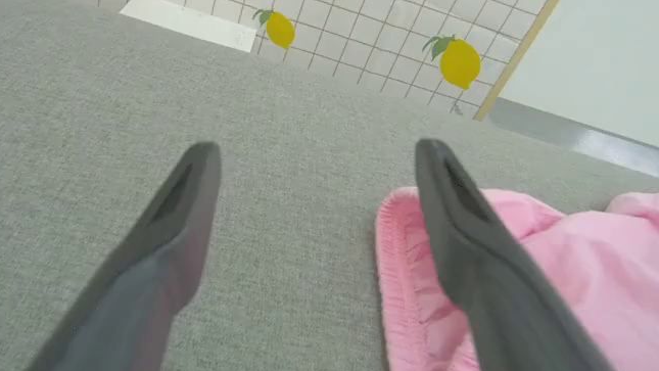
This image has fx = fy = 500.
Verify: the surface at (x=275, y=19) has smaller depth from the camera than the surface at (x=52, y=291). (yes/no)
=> No.
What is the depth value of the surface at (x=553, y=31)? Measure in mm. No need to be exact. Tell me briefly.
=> Somewhere near 1073 millimetres.
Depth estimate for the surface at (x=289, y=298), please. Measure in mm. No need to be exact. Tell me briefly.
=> About 227 millimetres from the camera.
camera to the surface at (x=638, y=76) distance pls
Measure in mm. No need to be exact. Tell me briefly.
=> About 1153 millimetres.
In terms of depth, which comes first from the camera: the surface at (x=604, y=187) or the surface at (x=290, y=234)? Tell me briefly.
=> The closer one is the surface at (x=290, y=234).
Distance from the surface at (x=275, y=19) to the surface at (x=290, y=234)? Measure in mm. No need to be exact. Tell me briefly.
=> My estimate is 699 millimetres.
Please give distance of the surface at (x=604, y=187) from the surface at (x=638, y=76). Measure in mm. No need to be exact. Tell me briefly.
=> Roughly 915 millimetres in a straight line.
